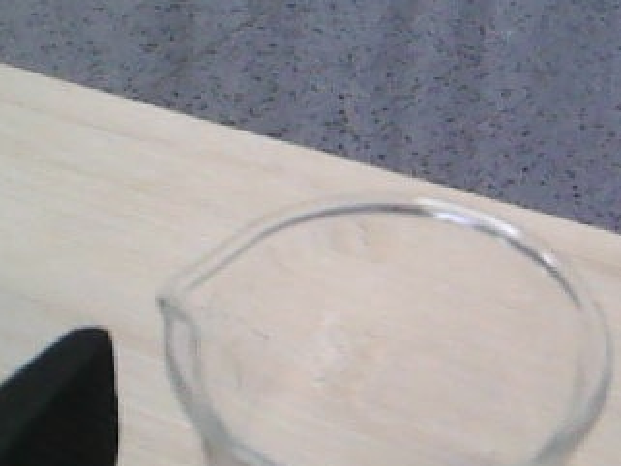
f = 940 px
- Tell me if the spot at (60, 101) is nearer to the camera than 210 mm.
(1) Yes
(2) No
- 2
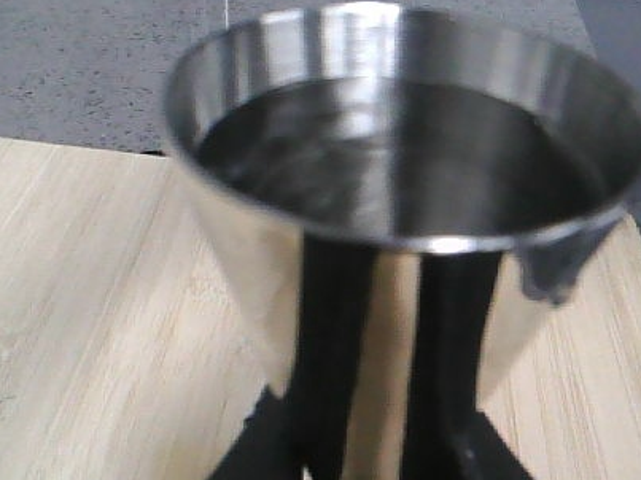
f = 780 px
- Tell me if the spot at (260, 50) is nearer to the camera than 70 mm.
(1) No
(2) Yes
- 1
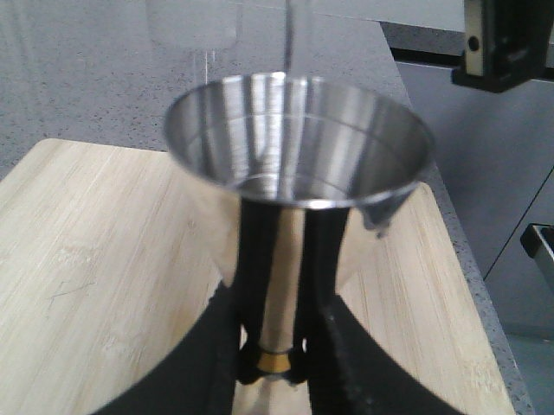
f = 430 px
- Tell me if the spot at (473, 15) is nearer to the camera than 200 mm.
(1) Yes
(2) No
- 1
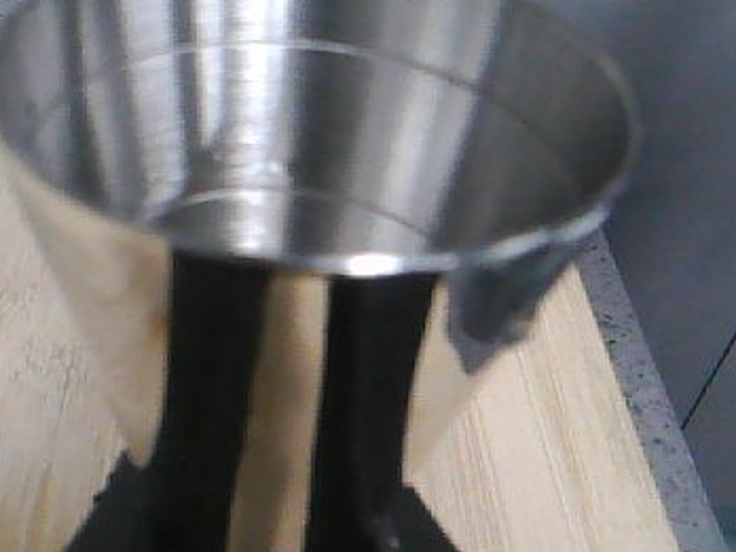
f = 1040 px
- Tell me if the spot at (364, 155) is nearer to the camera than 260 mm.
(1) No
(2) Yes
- 2
